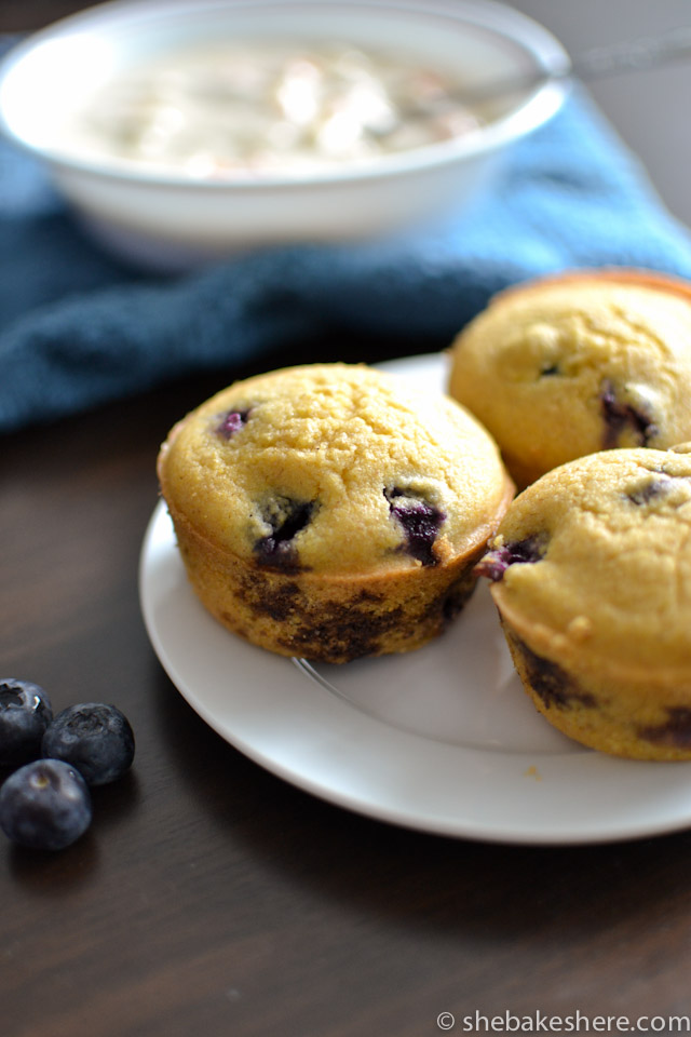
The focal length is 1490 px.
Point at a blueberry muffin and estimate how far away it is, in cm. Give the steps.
Pixel: (333, 510)
Endpoints: (161, 487), (498, 523)
Apparent span = √((498 - 161)² + (523 - 487)²) = 339 px
Physical span ≈ 6.5 cm
Distance = focal length × physical span / apparent span = 1490 × 6.5 / 339 = 28.6 cm
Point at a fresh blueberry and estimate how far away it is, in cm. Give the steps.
Pixel: (92, 741)
Endpoints: (49, 724), (133, 758)
Apparent span = √((133 - 49)² + (758 - 724)²) = 91 px
Physical span ≈ 1.7 cm
Distance = focal length × physical span / apparent span = 1490 × 1.7 / 91 = 27.8 cm
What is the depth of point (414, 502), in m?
0.285
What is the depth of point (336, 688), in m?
0.287
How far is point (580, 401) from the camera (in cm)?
30.9
